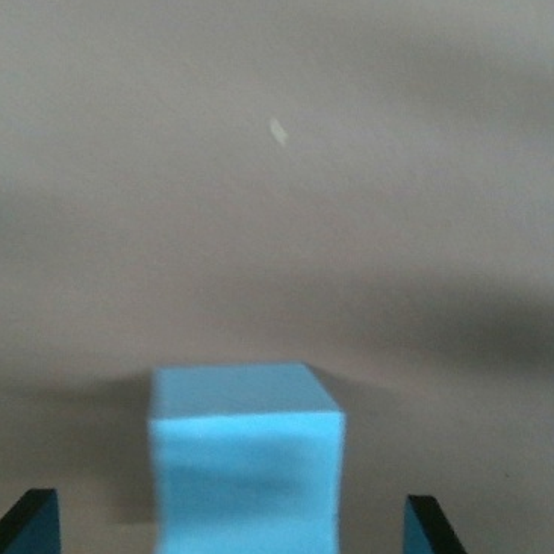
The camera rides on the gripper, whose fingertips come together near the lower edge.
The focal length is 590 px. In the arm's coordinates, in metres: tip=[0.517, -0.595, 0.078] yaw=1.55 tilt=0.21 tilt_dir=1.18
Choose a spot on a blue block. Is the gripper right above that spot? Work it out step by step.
Blue block: pixel (245, 476)
Spot straight below the gripper: (224, 497)
Offset right in the image ≈ 0.007 m
Offset up in the image ≈ 0.006 m
Image right, in the arm's axes = (cos(yaw), sin(yaw)) = (cos(1.55), sin(1.55)) = (0.021, 1.000)
Image up, in the arm's axes = (-sin(yaw), cos(yaw)) = (-1.000, 0.021)
Move = offset right · image right + offset up · image up = 0.007 · (0.021, 1.000) + 0.006 · (-1.000, 0.021) = (-0.006, 0.007) m
Target = tip + move = (0.517, -0.595) + (-0.006, 0.007) = (0.511, -0.588) m
Distance to move = √((-0.006)² + 0.007²) = 0.009 m
Lined up (within 0.02 m)? 0.009 < 0.02, so yes
